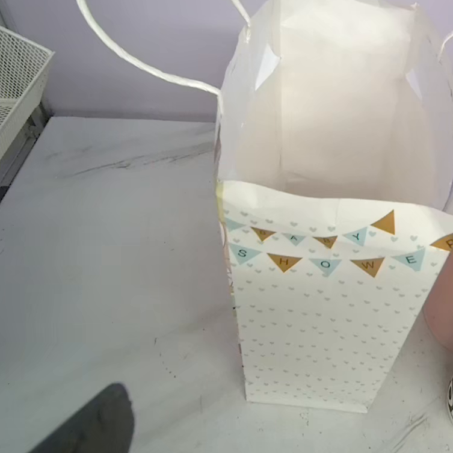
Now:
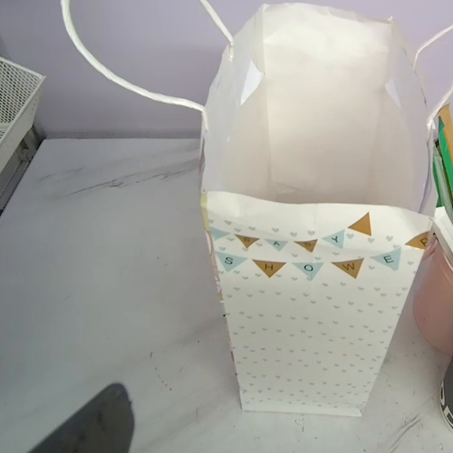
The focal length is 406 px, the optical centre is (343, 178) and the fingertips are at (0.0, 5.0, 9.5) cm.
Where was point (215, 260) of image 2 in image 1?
[228, 252]
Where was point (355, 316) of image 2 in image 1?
[370, 315]
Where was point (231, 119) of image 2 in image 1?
[245, 104]
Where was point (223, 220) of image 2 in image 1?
[239, 211]
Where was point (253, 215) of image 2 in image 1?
[271, 207]
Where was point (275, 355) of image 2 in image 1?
[284, 350]
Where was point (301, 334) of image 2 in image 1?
[312, 330]
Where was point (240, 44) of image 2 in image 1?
[257, 26]
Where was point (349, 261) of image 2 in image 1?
[369, 259]
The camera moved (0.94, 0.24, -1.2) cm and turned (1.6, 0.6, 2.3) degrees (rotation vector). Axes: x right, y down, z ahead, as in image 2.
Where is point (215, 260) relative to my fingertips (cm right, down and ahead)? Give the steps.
Same point in image 1: (228, 252)
Lens distortion: small
Corrected for the turn = (228, 252) rotated by (-1.6, -0.6, -2.3) degrees = (226, 269)
Shift in x = 226 - 215 = 11 px
Pixels from centre = 226 - 343 = -117 px
Depth = (focal length · move right - pixels from centre · move ahead) / shift = (406 · 0.94 - (-117) · (-1.2)) / 11 = (381.64 - 140.4) / 11 = 241.24 / 11 = 21.9 cm
Right of the camera ≈ -6.9 cm
Down from the camera ≈ 4.2 cm
Offset = (right, down, depth) - fingertips = (-6.9, 4.2, 21.9) - (0.0, 5.0, 9.5) = (-6.9, -0.8, 12.4) cm
Between the fingers? no
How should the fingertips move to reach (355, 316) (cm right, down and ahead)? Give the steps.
Same point in image 1: (370, 315)
Lens distortion: small
Corrected for the turn = (370, 315) rotated by (-1.6, -0.6, -2.3) degrees = (372, 327)
Shift in x = 372 - 355 = 17 px
Pixels from centre = 372 - 343 = 29 px
Depth = (focal length · move right - pixels from centre · move ahead) / shift = (406 · 0.94 - 29 · (-1.2)) / 17 = (381.64 - (-34.8)) / 17 = 416.44 / 17 = 24.5 cm
Right of the camera ≈ 0.8 cm
Down from the camera ≈ 7.8 cm
Offset = (right, down, depth) - fingertips = (0.8, 7.8, 24.5) - (0.0, 5.0, 9.5) = (0.8, 2.8, 15.0) cm
Between the fingers? no
